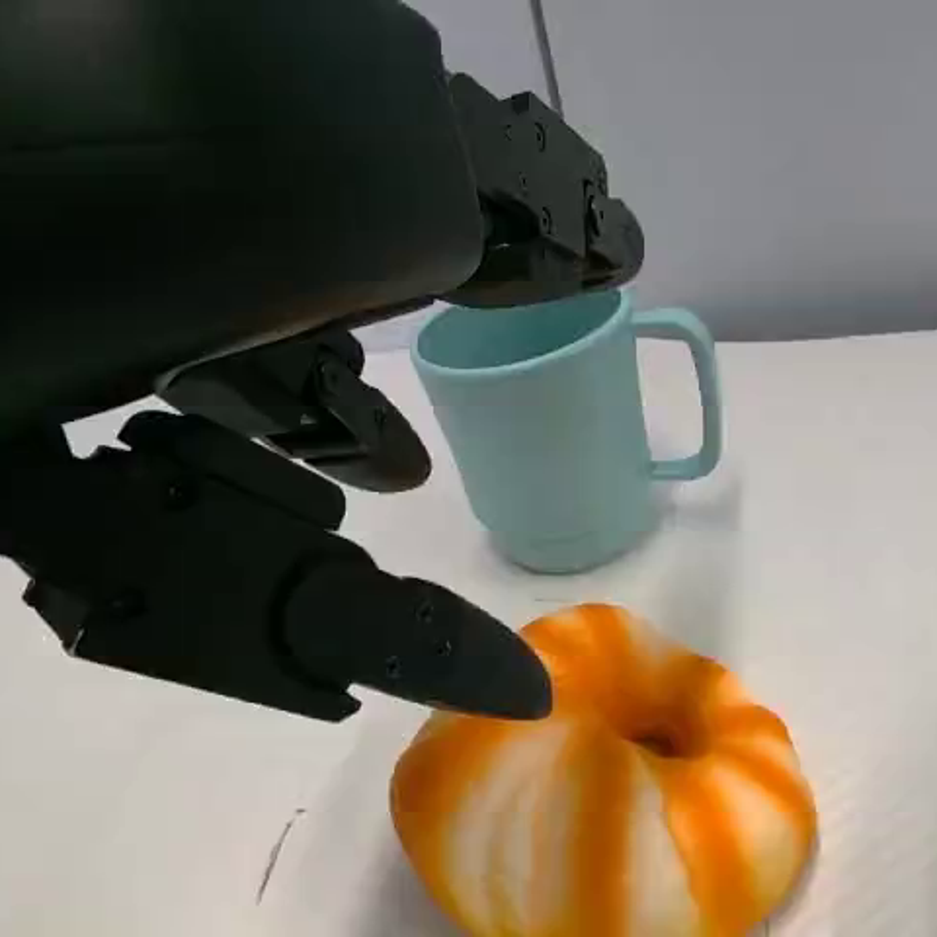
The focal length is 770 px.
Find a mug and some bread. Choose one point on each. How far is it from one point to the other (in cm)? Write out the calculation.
Mug: pixel (563, 436), depth ≈ 26.3 cm
Bread: pixel (608, 809), depth ≈ 17.4 cm
Difference across the image ≈ 8.9 cm
Depth difference = 26.3 - 17.4 = 8.9 cm
Distance = √(difference across the image² + depth difference²) = √(8.9² + 8.9²) = 12.6 cm
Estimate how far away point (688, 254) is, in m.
0.438
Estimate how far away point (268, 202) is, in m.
0.066
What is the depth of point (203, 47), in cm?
6.2
